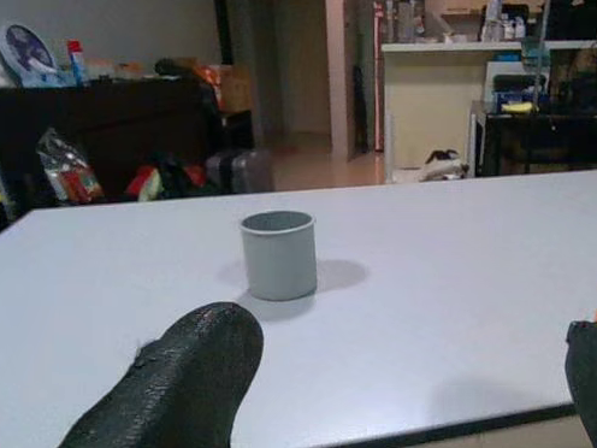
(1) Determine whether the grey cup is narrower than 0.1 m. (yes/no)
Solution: yes
